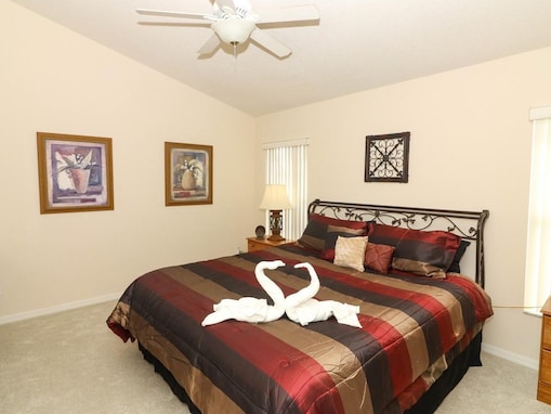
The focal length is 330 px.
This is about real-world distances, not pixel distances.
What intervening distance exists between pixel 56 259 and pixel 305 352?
3.27m

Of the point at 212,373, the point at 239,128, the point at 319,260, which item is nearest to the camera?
the point at 212,373

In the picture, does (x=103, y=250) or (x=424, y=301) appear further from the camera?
(x=103, y=250)

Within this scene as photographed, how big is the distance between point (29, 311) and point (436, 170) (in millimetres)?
4260

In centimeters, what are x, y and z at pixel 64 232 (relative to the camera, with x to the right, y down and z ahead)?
(-226, 27, 365)

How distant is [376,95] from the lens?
134 inches

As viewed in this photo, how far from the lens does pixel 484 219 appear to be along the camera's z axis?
8.69 ft

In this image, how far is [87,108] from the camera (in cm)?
364

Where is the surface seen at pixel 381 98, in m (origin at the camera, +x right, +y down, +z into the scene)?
(1.10, -1.12, 3.35)

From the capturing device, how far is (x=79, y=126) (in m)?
3.62

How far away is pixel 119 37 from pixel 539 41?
3708 millimetres

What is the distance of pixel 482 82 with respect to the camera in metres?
2.64

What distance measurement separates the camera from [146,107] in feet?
13.2

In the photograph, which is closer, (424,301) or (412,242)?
(424,301)

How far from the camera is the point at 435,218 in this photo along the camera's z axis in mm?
3020

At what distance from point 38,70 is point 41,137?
2.13 feet

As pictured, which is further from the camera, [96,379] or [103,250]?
[103,250]

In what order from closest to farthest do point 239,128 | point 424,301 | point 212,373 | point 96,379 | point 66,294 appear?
point 212,373 → point 424,301 → point 96,379 → point 66,294 → point 239,128

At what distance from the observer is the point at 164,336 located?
2.07 metres

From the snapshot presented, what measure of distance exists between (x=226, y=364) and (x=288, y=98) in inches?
129

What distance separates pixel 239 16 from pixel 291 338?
1737 millimetres

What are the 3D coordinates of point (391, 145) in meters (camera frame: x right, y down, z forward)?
(1.17, -0.62, 3.29)

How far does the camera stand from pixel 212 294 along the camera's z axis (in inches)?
87.2
